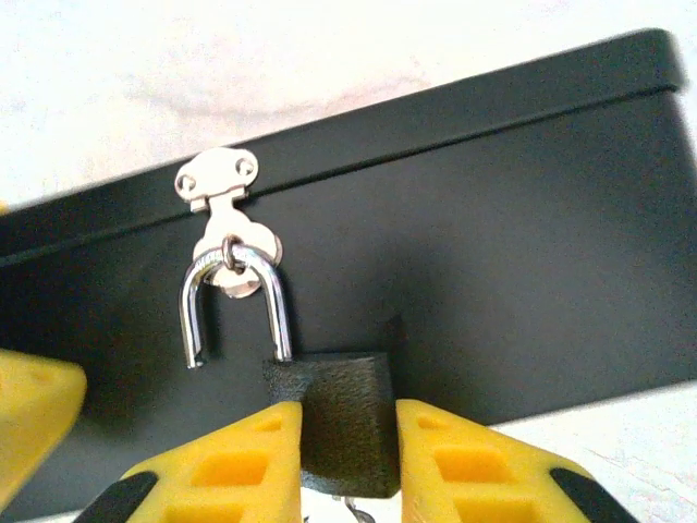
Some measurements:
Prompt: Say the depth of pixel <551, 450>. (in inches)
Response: 10.3 in

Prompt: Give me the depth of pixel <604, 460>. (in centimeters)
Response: 25.7 cm

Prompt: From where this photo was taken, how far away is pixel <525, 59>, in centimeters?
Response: 28.2 cm

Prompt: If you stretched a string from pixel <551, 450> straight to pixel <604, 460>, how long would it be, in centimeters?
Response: 3.1 cm

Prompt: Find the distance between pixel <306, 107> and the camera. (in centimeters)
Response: 29.8 cm

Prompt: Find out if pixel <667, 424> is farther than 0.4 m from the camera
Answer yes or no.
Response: No

